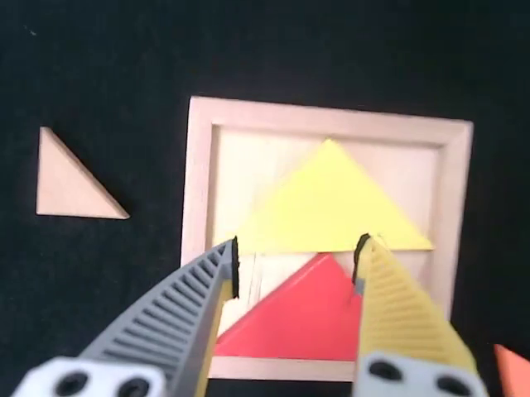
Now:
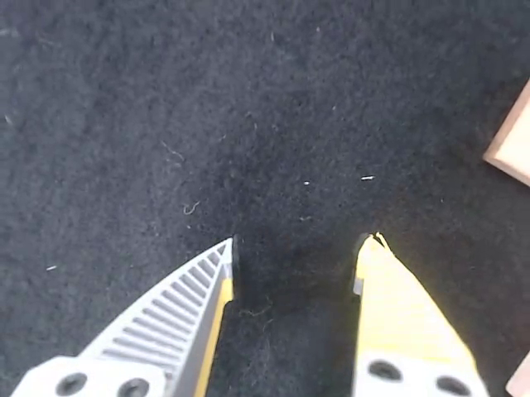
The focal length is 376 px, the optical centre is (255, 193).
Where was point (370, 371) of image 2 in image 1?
on the gripper
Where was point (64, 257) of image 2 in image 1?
out of view
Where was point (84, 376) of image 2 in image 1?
on the gripper
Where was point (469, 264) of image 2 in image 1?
[95, 296]
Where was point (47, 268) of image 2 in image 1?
out of view
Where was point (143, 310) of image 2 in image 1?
on the gripper
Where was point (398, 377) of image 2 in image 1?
on the gripper
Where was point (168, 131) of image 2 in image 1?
out of view
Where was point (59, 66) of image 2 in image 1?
out of view
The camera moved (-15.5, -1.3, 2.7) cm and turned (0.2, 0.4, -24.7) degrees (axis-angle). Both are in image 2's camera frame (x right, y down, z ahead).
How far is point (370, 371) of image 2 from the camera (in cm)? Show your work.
In image 1: it moves with the camera, so can't triangulate
Depth by eye ~ 7.4 cm
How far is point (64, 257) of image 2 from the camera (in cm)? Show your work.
In image 1: out of view, so can't triangulate
Depth by eye ~ 12.8 cm
